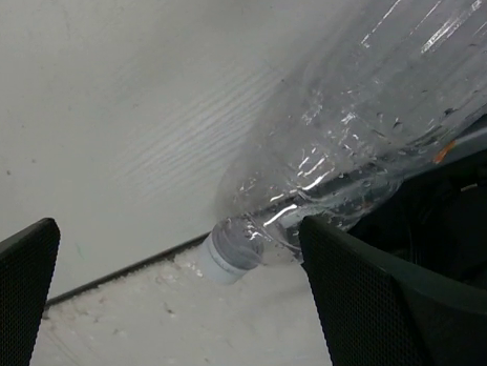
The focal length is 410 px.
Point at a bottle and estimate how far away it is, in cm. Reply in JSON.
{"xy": [414, 64], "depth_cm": 18.7}
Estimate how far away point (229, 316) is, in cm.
30.8
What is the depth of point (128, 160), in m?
0.27
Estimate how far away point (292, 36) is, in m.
0.20
